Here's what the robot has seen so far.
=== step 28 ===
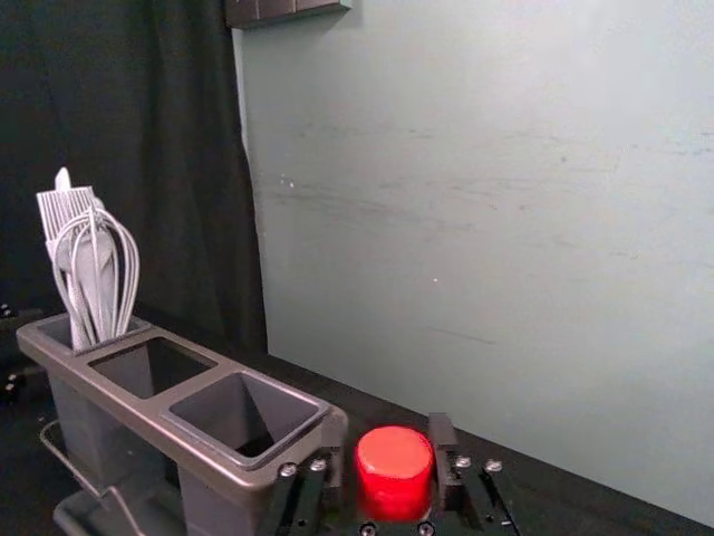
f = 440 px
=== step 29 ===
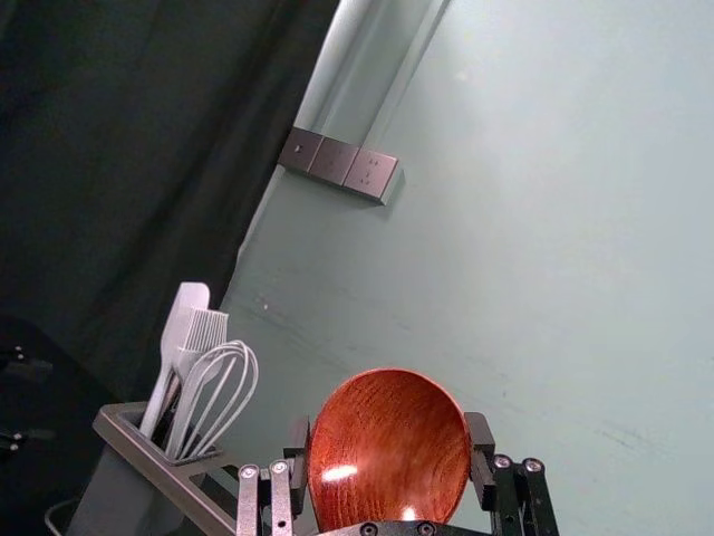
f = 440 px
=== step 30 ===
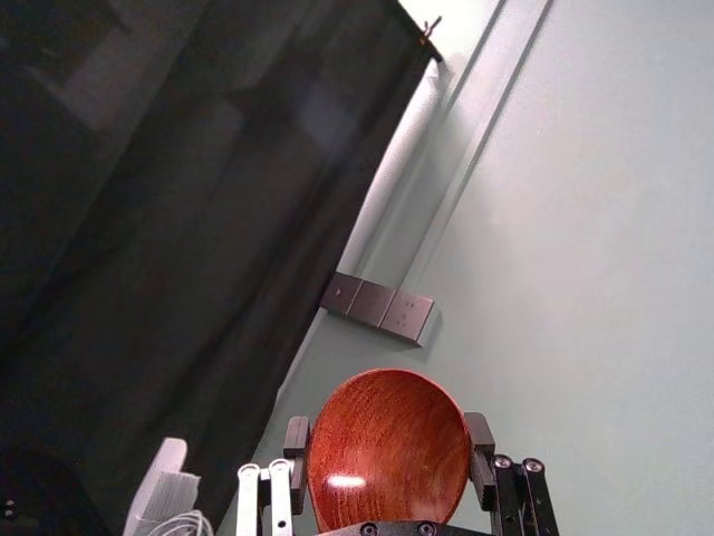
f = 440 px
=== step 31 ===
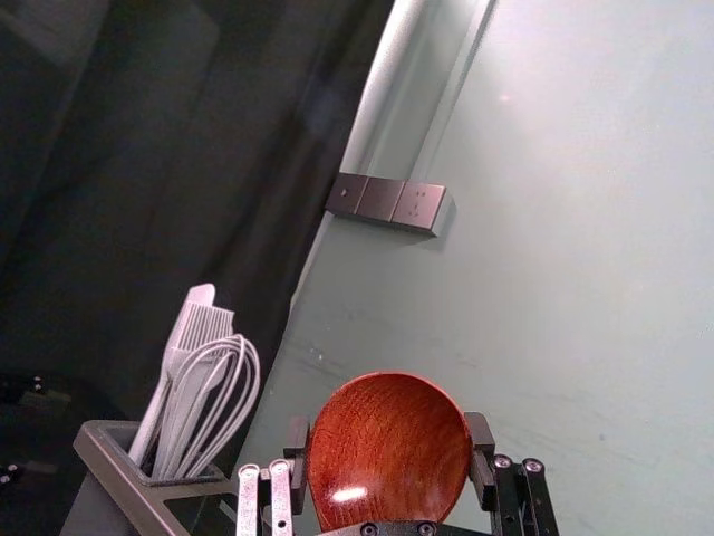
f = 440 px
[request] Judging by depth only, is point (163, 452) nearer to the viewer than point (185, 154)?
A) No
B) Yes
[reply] B)
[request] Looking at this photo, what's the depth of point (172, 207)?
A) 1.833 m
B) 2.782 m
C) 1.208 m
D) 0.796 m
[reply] D)
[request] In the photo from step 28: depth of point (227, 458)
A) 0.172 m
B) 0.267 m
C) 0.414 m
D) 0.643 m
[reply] A)
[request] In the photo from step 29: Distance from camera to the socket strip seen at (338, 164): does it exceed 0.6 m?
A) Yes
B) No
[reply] A)
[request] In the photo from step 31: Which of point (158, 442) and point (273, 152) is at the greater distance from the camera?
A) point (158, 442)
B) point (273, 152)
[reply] B)
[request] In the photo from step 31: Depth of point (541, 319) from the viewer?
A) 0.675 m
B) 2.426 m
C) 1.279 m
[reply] A)
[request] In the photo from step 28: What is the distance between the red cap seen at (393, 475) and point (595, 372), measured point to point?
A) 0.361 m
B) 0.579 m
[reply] B)
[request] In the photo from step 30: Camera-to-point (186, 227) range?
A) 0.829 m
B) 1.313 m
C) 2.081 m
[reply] A)
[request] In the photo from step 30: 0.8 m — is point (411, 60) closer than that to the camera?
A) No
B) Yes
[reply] A)
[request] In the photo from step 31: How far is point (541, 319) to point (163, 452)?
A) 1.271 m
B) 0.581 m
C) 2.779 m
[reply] B)
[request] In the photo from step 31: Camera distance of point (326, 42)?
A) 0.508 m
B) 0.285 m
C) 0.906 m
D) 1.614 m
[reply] C)
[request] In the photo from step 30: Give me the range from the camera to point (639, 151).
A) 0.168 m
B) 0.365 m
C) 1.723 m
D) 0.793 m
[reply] D)
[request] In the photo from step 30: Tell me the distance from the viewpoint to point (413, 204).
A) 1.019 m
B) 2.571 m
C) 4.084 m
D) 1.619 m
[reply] A)
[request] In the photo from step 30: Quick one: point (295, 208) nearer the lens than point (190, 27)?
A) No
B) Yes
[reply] A)
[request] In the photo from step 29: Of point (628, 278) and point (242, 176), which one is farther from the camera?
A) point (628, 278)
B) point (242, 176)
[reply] B)
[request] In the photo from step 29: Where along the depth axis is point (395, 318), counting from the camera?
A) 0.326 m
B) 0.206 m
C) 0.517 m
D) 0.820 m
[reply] D)
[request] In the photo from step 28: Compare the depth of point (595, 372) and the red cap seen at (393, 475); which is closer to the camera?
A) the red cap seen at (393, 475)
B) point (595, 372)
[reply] A)
